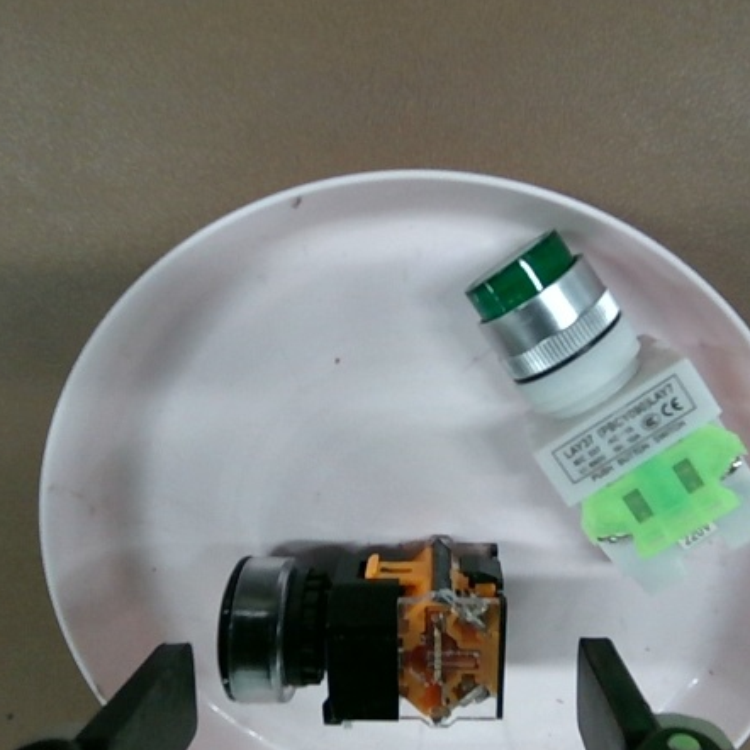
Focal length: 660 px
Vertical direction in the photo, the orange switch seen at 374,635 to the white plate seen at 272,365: up.
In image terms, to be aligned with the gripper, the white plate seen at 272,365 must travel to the right.
